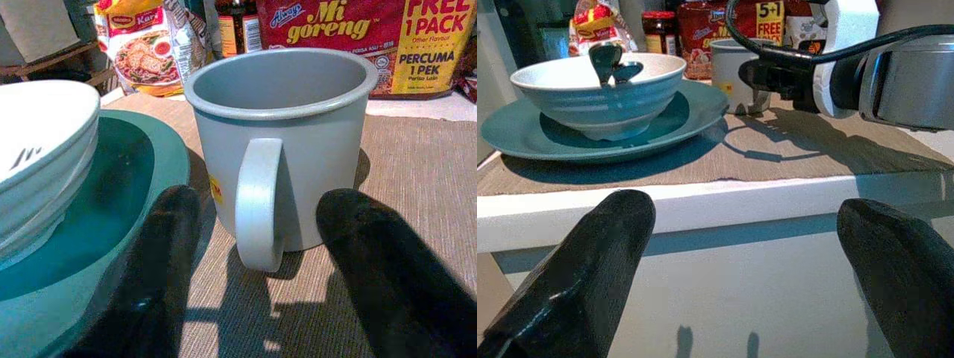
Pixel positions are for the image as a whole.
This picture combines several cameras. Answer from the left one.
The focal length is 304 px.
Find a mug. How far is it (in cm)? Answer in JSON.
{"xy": [280, 143], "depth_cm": 10.6}
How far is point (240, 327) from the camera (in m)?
0.121
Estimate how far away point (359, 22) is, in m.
0.249
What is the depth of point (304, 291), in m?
0.130
